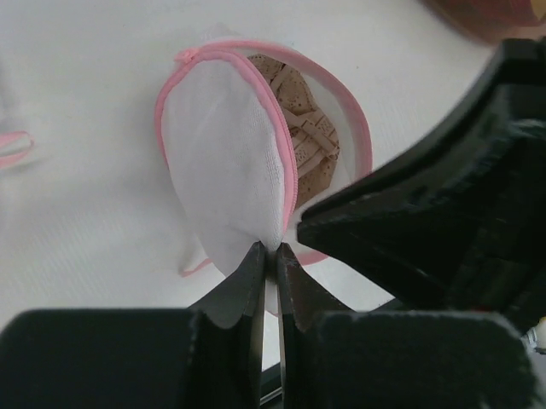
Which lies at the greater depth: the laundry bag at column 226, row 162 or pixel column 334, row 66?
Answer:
pixel column 334, row 66
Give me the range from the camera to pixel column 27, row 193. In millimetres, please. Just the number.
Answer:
274
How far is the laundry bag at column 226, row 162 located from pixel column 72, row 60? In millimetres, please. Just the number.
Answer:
226
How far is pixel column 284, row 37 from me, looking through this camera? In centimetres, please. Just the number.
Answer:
33.9
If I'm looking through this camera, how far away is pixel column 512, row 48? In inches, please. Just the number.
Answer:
4.2
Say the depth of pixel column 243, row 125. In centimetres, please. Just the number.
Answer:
14.1
